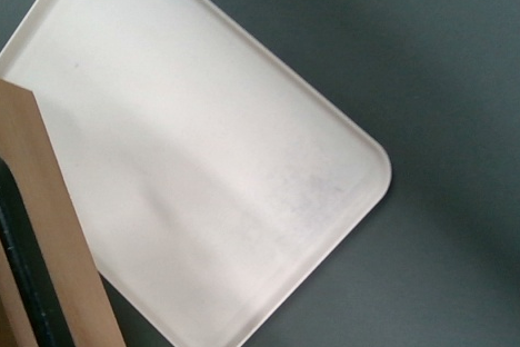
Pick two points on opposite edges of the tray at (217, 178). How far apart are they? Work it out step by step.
Real span ≈ 38.5 cm
Edges: (30, 11), (307, 274)
Span in the image = √((307 − 30)² + (274 − 11)²) = 382 px
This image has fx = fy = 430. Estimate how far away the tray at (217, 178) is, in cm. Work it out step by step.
Distance = focal length × real span / span in the image = 430 × 38.5 / 382 = 43.3 cm
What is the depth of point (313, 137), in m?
0.390
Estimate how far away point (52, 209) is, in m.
0.264
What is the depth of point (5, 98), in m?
0.270
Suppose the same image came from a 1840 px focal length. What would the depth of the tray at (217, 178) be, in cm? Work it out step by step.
Distance = focal length × real span / span in the image = 1840 × 38.5 / 382 = 185.4 cm
